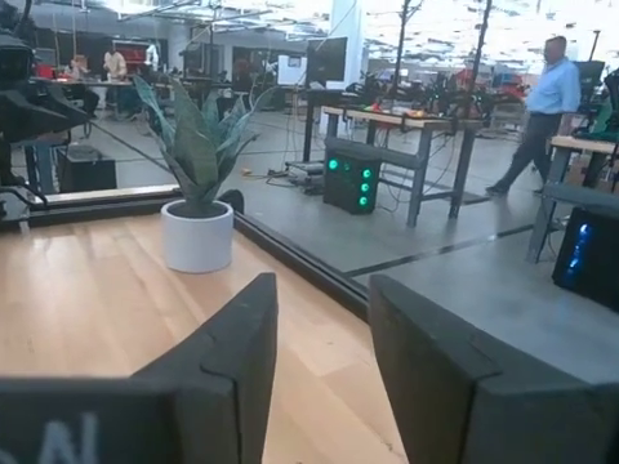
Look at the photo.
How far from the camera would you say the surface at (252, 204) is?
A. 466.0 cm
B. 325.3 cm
B
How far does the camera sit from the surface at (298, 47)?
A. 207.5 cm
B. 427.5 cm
B
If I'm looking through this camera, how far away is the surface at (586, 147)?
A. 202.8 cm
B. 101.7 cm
A
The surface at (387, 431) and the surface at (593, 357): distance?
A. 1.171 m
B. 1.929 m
B
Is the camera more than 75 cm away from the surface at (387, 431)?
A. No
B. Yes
A
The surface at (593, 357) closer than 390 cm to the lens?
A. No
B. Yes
B
